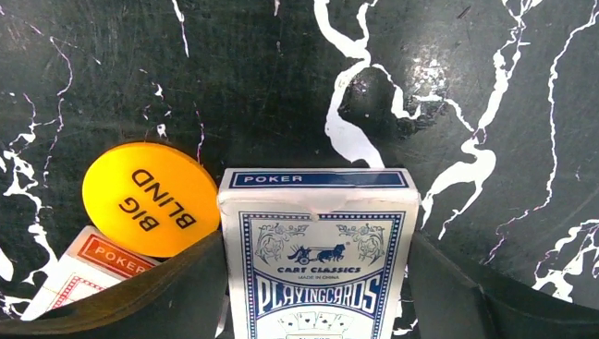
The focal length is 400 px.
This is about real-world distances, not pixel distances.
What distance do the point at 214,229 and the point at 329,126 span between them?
0.059 metres

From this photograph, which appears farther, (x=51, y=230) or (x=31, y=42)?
(x=51, y=230)

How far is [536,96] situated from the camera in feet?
0.429

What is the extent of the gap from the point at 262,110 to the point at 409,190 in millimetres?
55

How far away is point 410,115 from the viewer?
135 millimetres

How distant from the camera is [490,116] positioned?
0.442ft

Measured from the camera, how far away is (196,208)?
149mm

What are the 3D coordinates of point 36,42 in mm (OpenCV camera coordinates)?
(-78, -38, 124)

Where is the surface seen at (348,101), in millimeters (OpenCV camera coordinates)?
(16, -22, 132)

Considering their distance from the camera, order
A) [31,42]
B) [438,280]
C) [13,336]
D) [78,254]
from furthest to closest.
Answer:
[78,254] → [31,42] → [438,280] → [13,336]

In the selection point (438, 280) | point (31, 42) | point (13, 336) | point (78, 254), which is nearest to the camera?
point (13, 336)

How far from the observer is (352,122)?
0.446 ft

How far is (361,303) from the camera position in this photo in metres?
0.148

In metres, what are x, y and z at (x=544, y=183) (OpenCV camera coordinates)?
(0.094, 0.005, 0.148)

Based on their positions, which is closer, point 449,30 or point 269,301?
point 449,30

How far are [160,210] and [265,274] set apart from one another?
0.149ft

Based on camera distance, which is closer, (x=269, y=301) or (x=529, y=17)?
(x=529, y=17)

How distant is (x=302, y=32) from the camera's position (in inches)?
4.80

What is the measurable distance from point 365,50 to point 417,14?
1.8 centimetres

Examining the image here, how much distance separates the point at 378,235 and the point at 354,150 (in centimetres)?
3.1

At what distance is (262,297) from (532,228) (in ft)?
0.370

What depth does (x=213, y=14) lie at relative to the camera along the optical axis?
0.393ft

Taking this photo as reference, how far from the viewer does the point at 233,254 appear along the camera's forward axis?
0.454 ft
